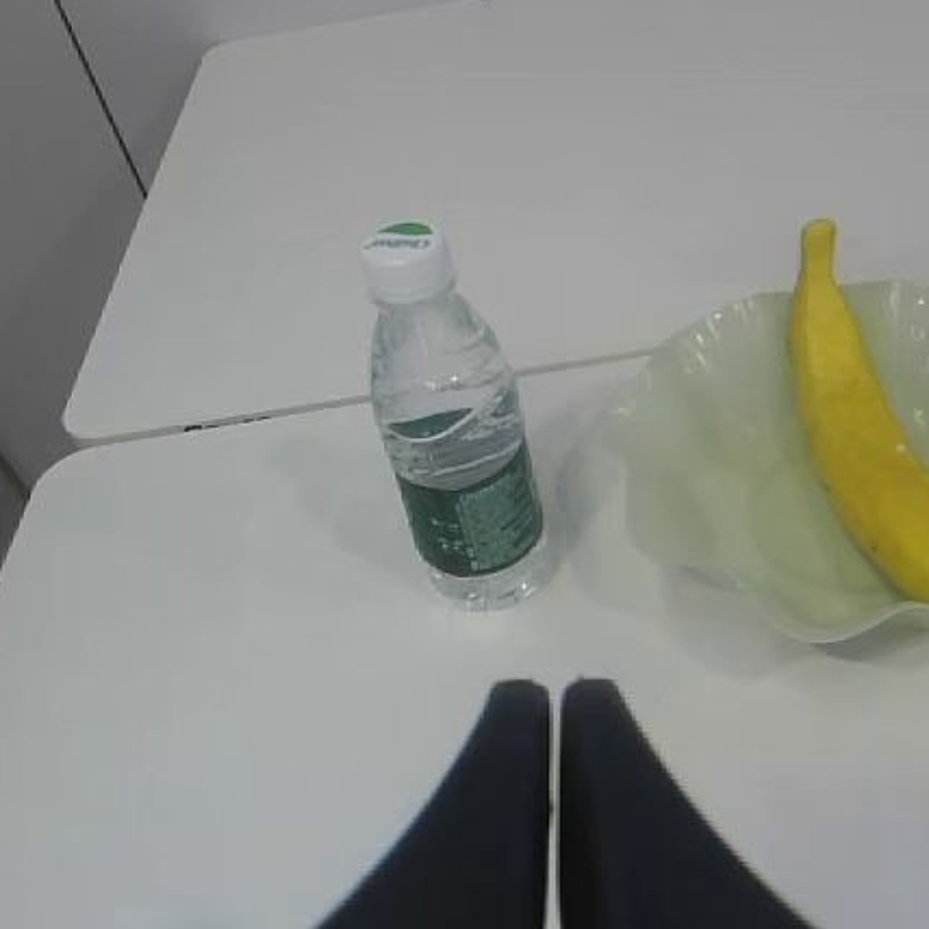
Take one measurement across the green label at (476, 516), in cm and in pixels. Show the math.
Real span ~ 5.5 cm
Edge pixels: (412, 534), (538, 500)
Span in pixels = sqrt((538 - 412)**2 + (534 - 500)**2) = 131 px
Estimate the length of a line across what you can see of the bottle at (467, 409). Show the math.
Real span ~ 5.5 cm
Edge pixels: (384, 436), (518, 394)
Span in pixels = sqrt((518 - 384)**2 + (436 - 394)**2) = 140 px
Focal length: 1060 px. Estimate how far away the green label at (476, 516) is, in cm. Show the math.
Depth = focal length * real span / span in pixels = 1060 * 5.5 / 131 = 44.5 cm
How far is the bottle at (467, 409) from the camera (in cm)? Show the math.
Depth = focal length * real span / span in pixels = 1060 * 5.5 / 140 = 41.6 cm
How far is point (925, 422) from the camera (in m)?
0.509
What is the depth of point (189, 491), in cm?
57.0
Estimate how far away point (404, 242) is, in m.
0.371
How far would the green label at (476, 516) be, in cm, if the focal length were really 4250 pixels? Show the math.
Depth = focal length * real span / span in pixels = 4250 * 5.5 / 131 = 178.4 cm
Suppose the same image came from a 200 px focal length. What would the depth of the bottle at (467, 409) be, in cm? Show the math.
Depth = focal length * real span / span in pixels = 200 * 5.5 / 140 = 7.9 cm
